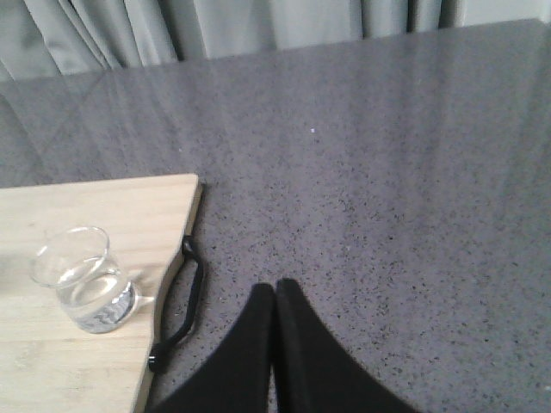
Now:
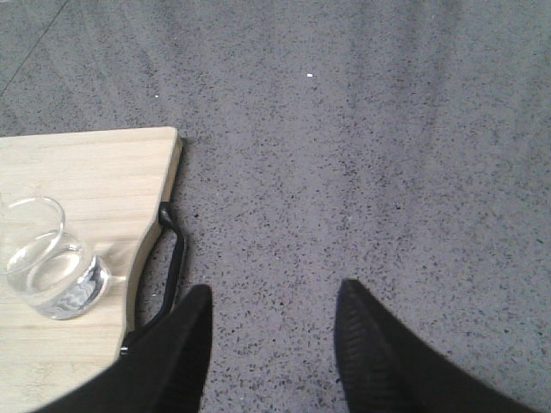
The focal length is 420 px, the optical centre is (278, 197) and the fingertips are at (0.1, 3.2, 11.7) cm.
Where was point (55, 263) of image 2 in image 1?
[95, 284]
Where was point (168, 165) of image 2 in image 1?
[190, 205]
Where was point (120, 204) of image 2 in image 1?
[149, 237]
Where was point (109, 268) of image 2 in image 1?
[140, 290]
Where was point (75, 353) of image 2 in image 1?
[109, 360]
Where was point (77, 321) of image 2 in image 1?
[112, 334]
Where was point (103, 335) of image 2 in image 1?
[134, 346]
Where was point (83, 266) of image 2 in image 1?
[119, 286]
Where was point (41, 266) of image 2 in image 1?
[84, 286]
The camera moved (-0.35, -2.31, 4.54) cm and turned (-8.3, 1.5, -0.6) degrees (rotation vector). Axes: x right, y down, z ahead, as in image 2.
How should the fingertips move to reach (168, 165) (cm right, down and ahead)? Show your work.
Match in image 1: (190, 205)
Lens distortion: small
With the camera's turn undone = (190, 205) rotated by (8.3, -1.5, 0.6) degrees = (178, 143)
Disparity in y = 143 - 165 = -22 px
Pixels from centre = 143 - 197 = -54 px
Depth = (focal length * move down - pixels from centre * move ahead) / disparity = (420 * (-2.31) - (-54) * 4.54) / (-22) = (-970.2 - (-245.16)) / (-22) = -725.04 / (-22) = 33.0 cm
Right of the camera = (x - centre x) * depth / focal length = (168 - 278) * 33.0 / 420 = -8.6 cm
Down from the camera = (y - centre y) * depth / focal length = (165 - 197) * 33.0 / 420 = -2.5 cm
Offset = (right, down, depth) - fingertips = (-8.6, -2.5, 33.0) - (0.1, 3.2, 11.7) = (-8.7, -5.7, 21.3) cm
Between the fingers? no
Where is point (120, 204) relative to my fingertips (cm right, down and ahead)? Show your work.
Match in image 1: (149, 237)
Lens distortion: small
With the camera's turn undone = (149, 237) rotated by (8.3, -1.5, 0.6) degrees = (137, 175)
Disparity in y = 175 - 204 = -29 px
Pixels from centre = 175 - 197 = -22 px
Depth = (focal length * move down - pixels from centre * move ahead) / disparity = (420 * (-2.31) - (-22) * 4.54) / (-29) = (-970.2 - (-99.88)) / (-29) = -870.32 / (-29) = 30.0 cm
Right of the camera = (x - centre x) * depth / focal length = (120 - 278) * 30.0 / 420 = -11.3 cm
Down from the camera = (y - centre y) * depth / focal length = (204 - 197) * 30.0 / 420 = 0.5 cm
Offset = (right, down, depth) - fingertips = (-11.3, 0.5, 30.0) - (0.1, 3.2, 11.7) = (-11.4, -2.7, 18.3) cm
Between the fingers? no
